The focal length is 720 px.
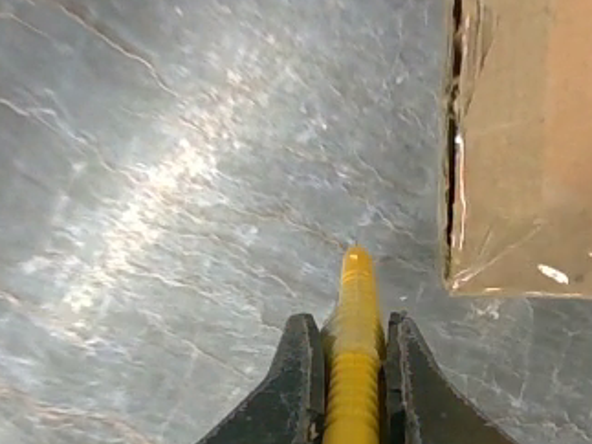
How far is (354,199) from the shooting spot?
227 mm

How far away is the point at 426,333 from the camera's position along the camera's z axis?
0.227 meters

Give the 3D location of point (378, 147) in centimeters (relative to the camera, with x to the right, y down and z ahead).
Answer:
(2.6, -2.3, 22.5)

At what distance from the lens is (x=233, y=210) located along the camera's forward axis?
234 mm

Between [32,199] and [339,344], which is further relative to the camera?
[32,199]

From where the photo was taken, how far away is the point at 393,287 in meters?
0.227

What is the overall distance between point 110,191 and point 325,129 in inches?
2.86

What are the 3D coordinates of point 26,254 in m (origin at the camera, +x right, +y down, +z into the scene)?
(-0.088, 0.011, 0.246)

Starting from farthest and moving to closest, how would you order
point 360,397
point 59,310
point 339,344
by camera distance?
1. point 59,310
2. point 339,344
3. point 360,397

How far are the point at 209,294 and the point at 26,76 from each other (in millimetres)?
91

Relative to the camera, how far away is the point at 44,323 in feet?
0.811

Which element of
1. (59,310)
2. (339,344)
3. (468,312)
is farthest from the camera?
(59,310)

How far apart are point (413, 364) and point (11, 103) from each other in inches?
7.11

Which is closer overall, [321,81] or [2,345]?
[321,81]

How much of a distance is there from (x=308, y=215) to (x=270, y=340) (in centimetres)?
4.3

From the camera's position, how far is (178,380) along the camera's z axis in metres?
0.242

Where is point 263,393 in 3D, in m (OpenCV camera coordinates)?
(-0.005, 0.025, 0.103)

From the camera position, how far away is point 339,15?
0.223m

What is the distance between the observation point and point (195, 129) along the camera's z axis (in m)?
0.233

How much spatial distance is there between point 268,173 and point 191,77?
0.038m

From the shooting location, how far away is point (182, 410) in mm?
242

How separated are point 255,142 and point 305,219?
2.9cm

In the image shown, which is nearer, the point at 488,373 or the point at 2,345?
the point at 488,373
